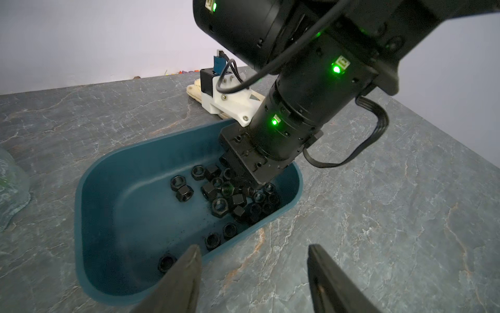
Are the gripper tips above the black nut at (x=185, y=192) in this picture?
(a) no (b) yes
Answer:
(a) no
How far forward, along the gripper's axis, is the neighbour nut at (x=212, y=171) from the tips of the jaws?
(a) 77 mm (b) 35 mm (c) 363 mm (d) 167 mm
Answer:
(d) 167 mm
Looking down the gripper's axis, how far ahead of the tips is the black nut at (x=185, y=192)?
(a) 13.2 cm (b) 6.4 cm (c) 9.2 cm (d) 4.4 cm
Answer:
(a) 13.2 cm
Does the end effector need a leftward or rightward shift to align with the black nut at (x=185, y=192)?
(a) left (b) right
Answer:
(a) left
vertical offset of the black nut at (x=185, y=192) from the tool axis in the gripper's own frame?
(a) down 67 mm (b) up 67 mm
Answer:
(a) down 67 mm
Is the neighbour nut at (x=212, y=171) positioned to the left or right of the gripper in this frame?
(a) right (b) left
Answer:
(b) left
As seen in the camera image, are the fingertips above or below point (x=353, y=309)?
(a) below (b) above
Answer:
(b) above
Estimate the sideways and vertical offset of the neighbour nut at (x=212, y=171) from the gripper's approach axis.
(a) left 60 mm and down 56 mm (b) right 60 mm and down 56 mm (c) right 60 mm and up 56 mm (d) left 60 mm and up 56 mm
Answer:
(a) left 60 mm and down 56 mm
